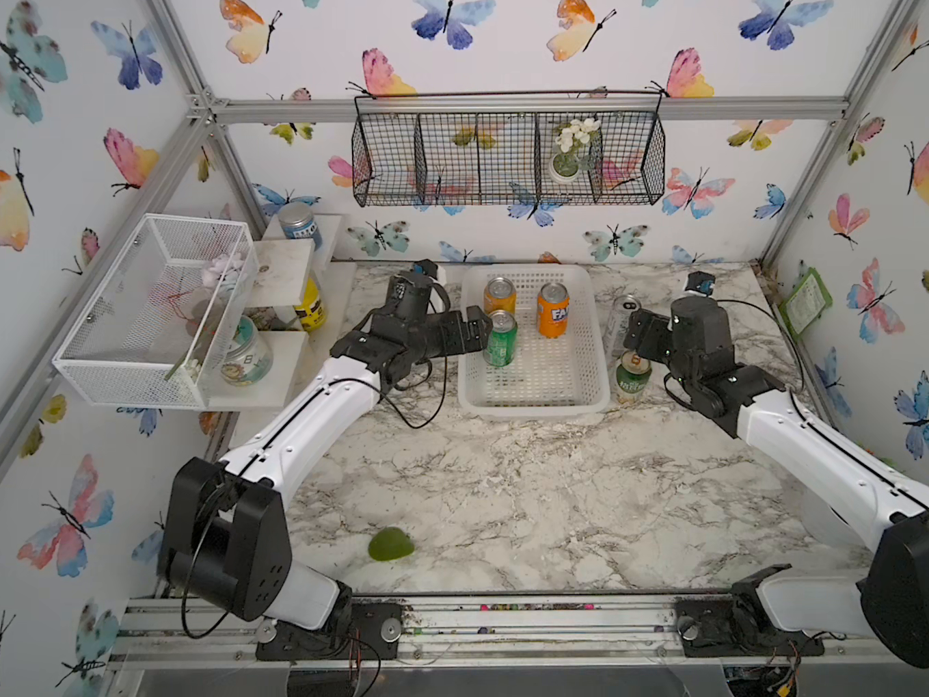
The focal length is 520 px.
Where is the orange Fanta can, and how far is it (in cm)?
(553, 298), 101.6 cm
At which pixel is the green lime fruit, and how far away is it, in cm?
(395, 540), 82.1 cm
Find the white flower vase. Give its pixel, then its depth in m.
(575, 141), 0.909 m
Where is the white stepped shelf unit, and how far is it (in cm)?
(322, 262), 102.1 cm
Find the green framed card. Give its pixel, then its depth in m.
(811, 297), 1.103 m
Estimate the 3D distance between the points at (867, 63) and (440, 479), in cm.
103.6
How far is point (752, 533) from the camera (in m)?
0.845
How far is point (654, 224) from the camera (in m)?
1.180
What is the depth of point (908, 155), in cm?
84.0
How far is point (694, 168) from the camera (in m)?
1.081
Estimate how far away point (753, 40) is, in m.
0.889
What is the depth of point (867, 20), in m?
0.865
